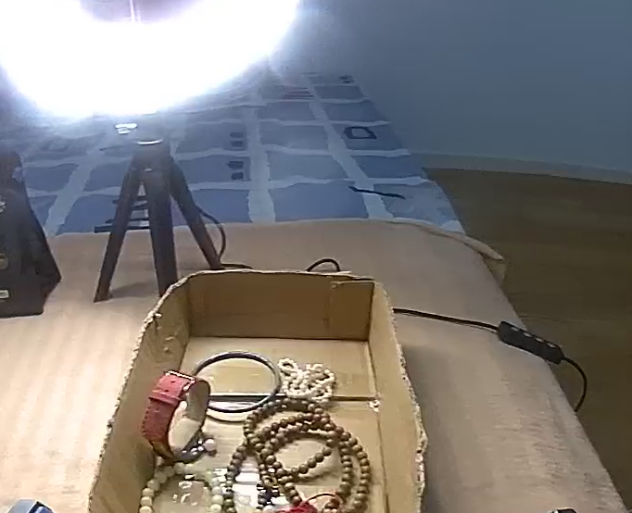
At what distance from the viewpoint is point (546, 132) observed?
185.4 cm

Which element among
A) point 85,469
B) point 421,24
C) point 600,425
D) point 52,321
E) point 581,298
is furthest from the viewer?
point 421,24

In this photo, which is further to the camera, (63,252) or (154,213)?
(63,252)

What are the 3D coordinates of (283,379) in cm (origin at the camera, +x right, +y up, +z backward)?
(-2.5, -9.5, -43.4)

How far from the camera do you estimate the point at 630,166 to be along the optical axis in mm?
1915

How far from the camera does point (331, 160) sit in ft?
3.11

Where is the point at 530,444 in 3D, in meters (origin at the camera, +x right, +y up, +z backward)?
(0.162, -0.135, -0.388)

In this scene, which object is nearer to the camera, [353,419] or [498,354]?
[353,419]

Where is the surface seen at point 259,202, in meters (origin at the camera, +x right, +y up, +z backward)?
(-0.076, 0.074, -0.773)

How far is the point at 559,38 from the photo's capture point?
1687mm

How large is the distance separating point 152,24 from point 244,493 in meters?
0.35

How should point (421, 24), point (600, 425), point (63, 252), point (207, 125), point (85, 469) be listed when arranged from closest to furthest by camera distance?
point (85, 469), point (63, 252), point (600, 425), point (207, 125), point (421, 24)

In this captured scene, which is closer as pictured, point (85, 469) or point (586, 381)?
point (85, 469)

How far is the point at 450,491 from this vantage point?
13.80 inches

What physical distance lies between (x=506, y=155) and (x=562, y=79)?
34.3 cm

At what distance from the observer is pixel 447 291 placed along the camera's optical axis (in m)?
0.57

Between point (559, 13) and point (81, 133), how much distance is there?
149.7 centimetres

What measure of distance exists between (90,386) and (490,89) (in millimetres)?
1679

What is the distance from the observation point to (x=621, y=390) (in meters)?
0.95

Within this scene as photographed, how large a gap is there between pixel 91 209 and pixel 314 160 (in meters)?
0.37

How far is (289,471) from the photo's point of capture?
349 millimetres

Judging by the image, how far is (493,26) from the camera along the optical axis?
5.470 feet

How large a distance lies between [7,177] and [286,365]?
31.3 centimetres
